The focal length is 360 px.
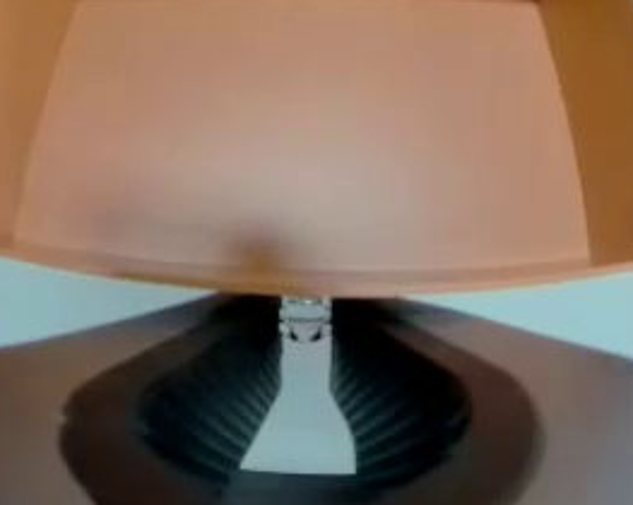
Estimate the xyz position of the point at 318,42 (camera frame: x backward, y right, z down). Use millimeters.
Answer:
(-126, 1, -82)

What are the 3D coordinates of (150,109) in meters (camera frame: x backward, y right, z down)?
(-0.130, -0.068, -0.054)

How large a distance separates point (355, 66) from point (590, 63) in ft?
0.309

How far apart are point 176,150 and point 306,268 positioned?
0.067 metres

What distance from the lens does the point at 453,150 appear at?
130 mm

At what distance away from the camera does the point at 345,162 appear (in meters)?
0.131

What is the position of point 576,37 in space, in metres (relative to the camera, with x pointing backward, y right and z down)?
(-0.108, 0.106, -0.077)

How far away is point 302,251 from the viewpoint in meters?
0.134

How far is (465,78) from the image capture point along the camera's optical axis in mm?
126

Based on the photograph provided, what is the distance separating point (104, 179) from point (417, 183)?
123 mm

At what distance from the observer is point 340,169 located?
131 mm

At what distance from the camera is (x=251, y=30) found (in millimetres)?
126

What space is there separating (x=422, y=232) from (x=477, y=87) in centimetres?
6.2

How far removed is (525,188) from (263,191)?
0.101m

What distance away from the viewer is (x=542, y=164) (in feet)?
0.422

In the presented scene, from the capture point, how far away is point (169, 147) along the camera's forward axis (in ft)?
0.432

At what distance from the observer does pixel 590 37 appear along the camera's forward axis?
10.1cm

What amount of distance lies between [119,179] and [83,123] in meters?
0.031
